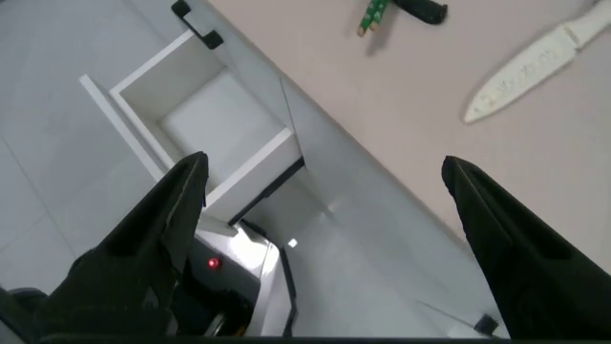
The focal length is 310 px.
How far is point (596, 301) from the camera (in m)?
0.064
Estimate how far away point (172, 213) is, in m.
0.090
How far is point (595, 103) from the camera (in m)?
0.259
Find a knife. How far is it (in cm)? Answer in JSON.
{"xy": [550, 53], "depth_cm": 26.5}
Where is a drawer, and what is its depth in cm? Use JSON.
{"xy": [181, 109], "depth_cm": 73.8}
